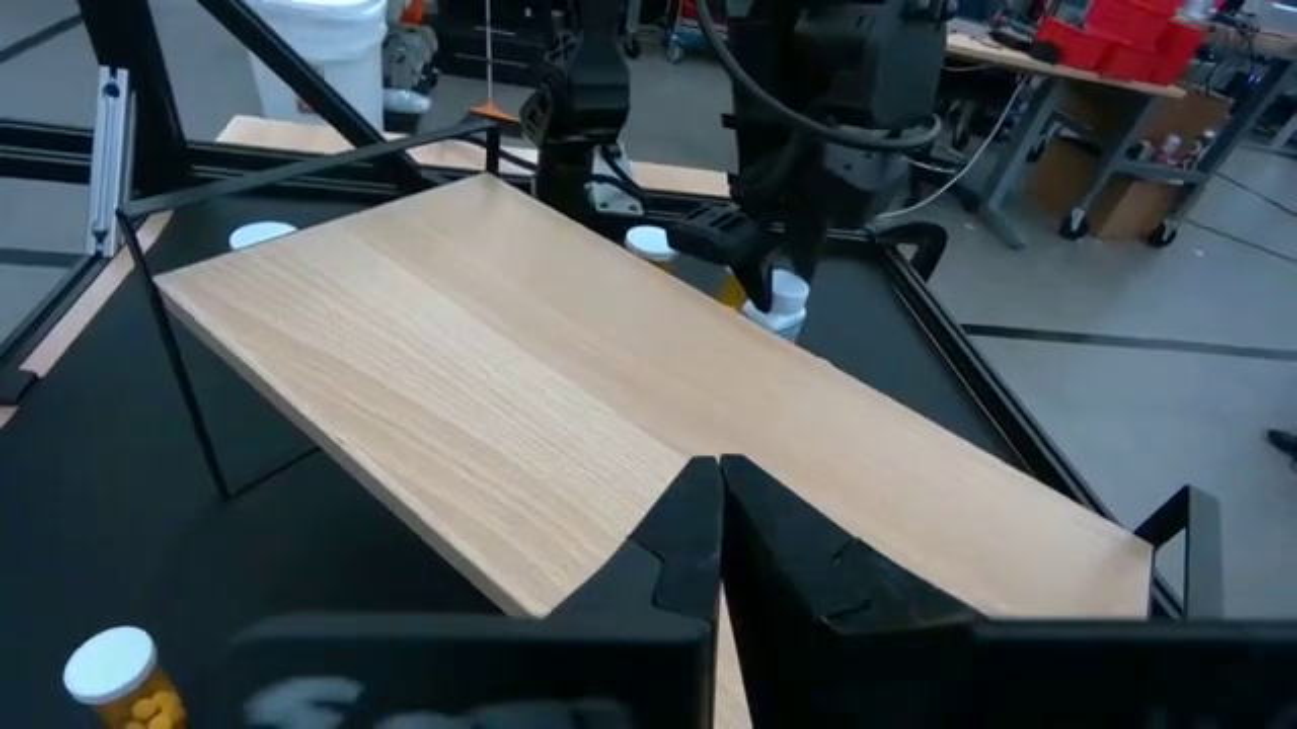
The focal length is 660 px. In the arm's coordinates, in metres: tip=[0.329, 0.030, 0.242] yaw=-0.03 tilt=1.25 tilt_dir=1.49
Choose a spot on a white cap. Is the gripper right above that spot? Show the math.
White cap: pixel (110, 665)
Spot straight below the gripper: below the picture
Gap right in the picture ≈ -0.184 m
Gap up in the picture ≈ 0.045 m
Picture right, in the arm's axes = (cos(yaw), sin(yaw)) = (cos(-0.03), sin(-0.03)) = (1.000, -0.030)
Picture up, in the arm's axes = (-sin(yaw), cos(yaw)) = (0.030, 1.000)
Move = gap right × picture right + gap up × picture up = -0.184 × (1.000, -0.030) + 0.045 × (0.030, 1.000) = (-0.183, 0.051) m
Goal = tip + move = (0.329, 0.030) + (-0.183, 0.051) = (0.146, 0.081) m
Distance to move = √((-0.183)² + 0.051²) = 0.190 m
Lined up (within 0.02 m)? 0.190 ≥ 0.02, so no
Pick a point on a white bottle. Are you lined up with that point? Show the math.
White bottle: pixel (785, 312)
Spot straight below the gripper: below the picture
Gap right in the picture ≈ 0.123 m
Gap up in the picture ≈ 0.350 m
Picture right, in the arm's axes = (cos(yaw), sin(yaw)) = (cos(-0.03), sin(-0.03)) = (1.000, -0.030)
Picture up, in the arm's axes = (-sin(yaw), cos(yaw)) = (0.030, 1.000)
Move = gap right × picture right + gap up × picture up = 0.123 × (1.000, -0.030) + 0.350 × (0.030, 1.000) = (0.134, 0.346) m
Goal = tip + move = (0.329, 0.030) + (0.134, 0.346) = (0.463, 0.376) m
Distance to move = √(0.134² + 0.346²) = 0.371 m
Lined up (within 0.02 m)? 0.371 ≥ 0.02, so no
